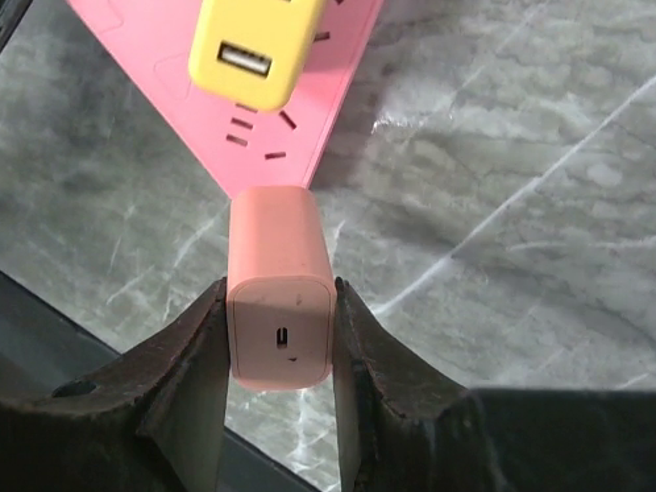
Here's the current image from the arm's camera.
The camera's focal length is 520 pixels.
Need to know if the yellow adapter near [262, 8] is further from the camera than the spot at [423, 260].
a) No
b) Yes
a
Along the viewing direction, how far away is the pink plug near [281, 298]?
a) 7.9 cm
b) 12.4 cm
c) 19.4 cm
b
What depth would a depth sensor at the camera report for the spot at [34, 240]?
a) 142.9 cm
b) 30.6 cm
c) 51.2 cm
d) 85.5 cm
b
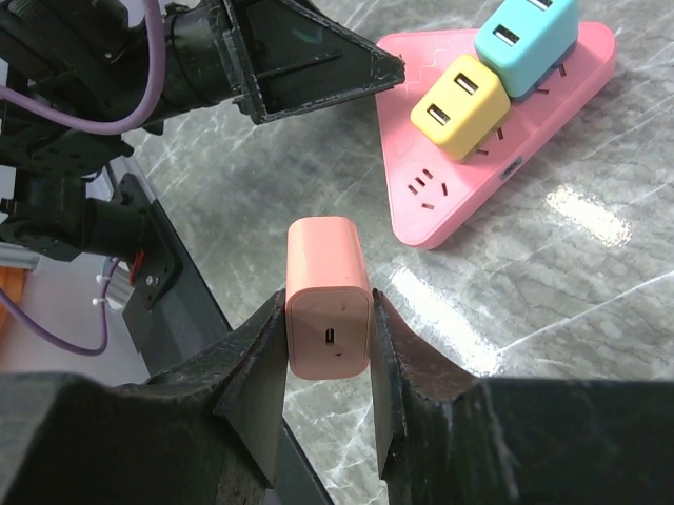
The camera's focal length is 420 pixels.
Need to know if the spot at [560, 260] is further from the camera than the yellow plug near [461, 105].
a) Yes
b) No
a
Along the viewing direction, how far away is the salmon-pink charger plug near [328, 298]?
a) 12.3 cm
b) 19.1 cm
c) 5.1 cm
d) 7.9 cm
a
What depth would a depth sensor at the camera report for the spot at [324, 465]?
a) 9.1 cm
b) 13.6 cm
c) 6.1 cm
c
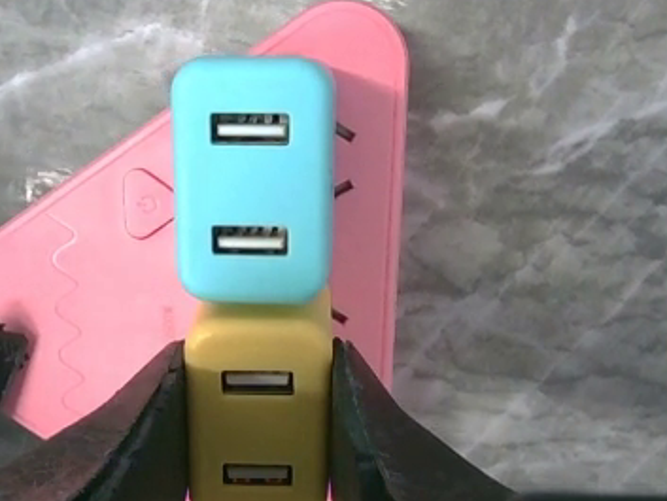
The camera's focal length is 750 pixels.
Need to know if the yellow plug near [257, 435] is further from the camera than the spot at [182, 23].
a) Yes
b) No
b
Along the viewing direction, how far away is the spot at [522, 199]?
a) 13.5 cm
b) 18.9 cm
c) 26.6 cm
b
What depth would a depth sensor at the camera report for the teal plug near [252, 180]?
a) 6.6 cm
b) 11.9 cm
b
